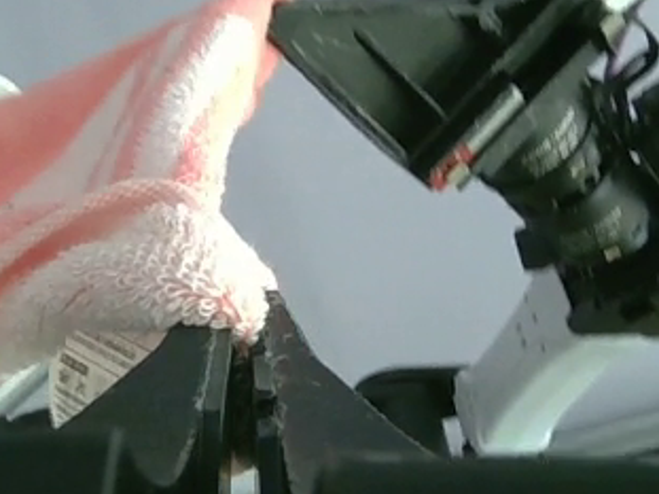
the spot at pixel <159, 433> z-depth = 3.2 in
the spot at pixel <299, 389> observed depth = 3.8 in
depth of the spot at pixel <94, 257> = 5.6 in
the spot at pixel <403, 274> → the spot at pixel <295, 406> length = 29.8 in
straight-line distance the spot at pixel <359, 30> to the spot at pixel <645, 283> = 7.2 in
measured distance the spot at pixel <299, 389> to the spot at pixel <94, 257> = 2.4 in
depth order the spot at pixel <359, 30> vs the spot at pixel <295, 406> - farther = the spot at pixel <359, 30>
